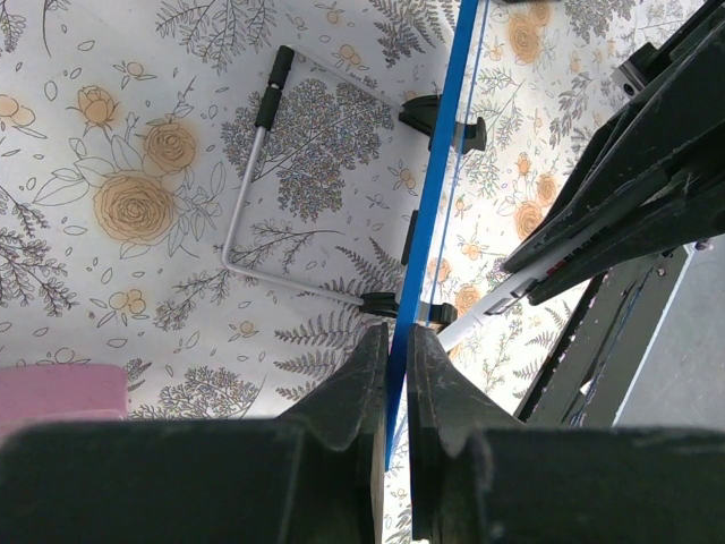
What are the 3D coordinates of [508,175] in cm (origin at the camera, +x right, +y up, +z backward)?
(13.2, 8.8, -43.1)

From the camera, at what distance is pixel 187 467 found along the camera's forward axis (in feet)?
0.108

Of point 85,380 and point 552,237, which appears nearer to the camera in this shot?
point 552,237

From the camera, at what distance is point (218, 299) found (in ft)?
0.998

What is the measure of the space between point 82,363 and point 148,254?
0.066 metres

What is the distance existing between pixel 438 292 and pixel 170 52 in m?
0.244

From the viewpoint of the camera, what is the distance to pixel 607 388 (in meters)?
0.508

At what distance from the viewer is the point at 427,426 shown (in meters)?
0.072

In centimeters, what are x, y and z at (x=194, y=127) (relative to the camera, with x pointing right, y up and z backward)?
(-9.8, 8.5, -29.8)

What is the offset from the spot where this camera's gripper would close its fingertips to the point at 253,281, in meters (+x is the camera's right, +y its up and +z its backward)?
(-0.081, 0.014, -0.166)

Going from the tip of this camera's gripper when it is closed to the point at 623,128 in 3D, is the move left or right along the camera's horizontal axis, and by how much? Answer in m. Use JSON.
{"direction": "right", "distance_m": 0.085}

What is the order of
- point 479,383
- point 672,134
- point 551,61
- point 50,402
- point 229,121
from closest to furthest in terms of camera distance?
point 672,134 → point 50,402 → point 229,121 → point 479,383 → point 551,61

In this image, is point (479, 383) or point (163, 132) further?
point (479, 383)

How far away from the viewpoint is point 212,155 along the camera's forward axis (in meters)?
0.303

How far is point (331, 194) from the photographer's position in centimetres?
34.3

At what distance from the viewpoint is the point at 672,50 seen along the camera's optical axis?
16.6 centimetres

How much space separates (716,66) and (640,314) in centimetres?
49.7

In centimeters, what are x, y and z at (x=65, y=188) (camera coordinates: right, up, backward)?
(-15.2, 4.3, -26.6)

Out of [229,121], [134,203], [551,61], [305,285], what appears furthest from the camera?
[551,61]

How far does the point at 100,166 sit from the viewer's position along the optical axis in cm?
27.4

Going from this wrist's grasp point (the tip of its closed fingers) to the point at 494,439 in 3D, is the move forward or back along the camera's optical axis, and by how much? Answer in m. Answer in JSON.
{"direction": "back", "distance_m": 0.116}

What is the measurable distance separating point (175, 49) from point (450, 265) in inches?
9.53

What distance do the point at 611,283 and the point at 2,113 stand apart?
52.6cm

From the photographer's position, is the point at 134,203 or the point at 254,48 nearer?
the point at 134,203

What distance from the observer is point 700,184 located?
0.142 metres

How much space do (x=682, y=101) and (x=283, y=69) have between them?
25.0 cm

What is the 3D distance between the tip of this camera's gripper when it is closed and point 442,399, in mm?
64
